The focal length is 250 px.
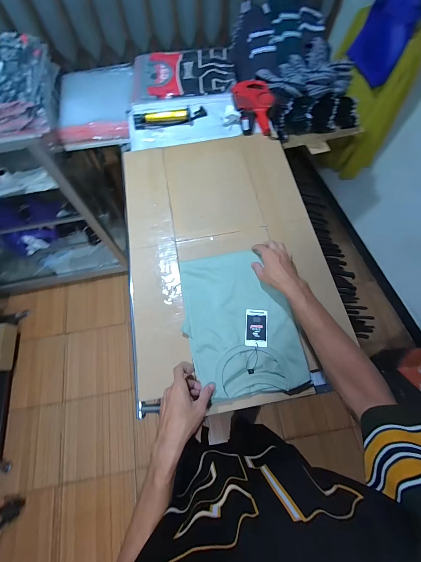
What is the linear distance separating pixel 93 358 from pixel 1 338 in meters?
0.508

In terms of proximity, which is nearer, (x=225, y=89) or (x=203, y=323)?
(x=203, y=323)

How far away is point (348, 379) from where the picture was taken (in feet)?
1.324

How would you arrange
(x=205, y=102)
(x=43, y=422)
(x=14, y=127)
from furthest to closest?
(x=43, y=422) → (x=205, y=102) → (x=14, y=127)

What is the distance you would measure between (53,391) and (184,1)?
7.895ft

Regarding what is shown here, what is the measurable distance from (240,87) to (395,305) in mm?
1501

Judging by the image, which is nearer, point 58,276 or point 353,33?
point 353,33

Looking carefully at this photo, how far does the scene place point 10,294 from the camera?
5.571 feet

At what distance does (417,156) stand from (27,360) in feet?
8.866

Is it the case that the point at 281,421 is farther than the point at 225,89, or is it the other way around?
the point at 281,421

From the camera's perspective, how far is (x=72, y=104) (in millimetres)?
1008

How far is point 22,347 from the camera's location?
5.001 ft

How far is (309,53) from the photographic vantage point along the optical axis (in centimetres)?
90.8

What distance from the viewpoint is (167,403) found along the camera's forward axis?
456mm

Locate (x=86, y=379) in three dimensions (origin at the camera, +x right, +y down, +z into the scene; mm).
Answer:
(-743, 593, 1493)

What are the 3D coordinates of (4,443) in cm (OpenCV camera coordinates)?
(-111.2, 87.9, 133.9)

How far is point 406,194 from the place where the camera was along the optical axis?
5.594 feet

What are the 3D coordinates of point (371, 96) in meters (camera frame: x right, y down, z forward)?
(0.777, -0.890, 1.200)

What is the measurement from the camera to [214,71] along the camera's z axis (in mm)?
932

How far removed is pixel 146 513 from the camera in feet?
1.232

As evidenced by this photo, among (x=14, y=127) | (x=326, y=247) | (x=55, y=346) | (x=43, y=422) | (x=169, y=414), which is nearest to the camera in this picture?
(x=169, y=414)

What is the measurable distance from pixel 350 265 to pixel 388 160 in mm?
751

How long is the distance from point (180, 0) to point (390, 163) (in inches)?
64.47
